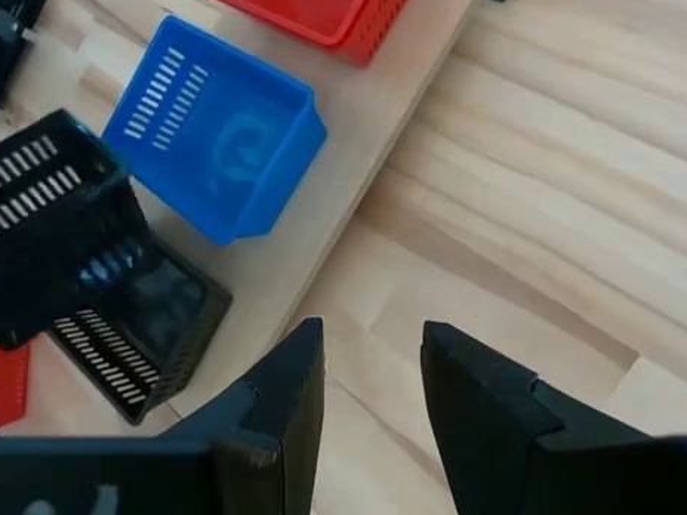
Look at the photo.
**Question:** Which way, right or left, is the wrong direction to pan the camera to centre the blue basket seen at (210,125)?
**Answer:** right

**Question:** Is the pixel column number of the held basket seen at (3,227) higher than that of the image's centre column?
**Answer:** no

